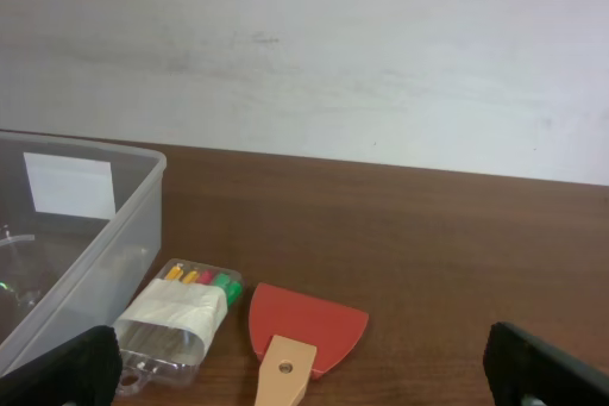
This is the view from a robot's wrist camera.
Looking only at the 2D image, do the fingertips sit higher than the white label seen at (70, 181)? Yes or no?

No

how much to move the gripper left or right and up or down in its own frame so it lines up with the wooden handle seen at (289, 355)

1.1 centimeters left, 14.6 centimeters down

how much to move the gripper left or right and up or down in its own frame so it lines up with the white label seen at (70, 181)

22.4 centimeters left, 6.6 centimeters down

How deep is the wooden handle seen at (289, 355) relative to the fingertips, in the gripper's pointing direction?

13.3 centimeters

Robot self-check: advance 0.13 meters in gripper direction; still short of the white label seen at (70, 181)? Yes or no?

Yes

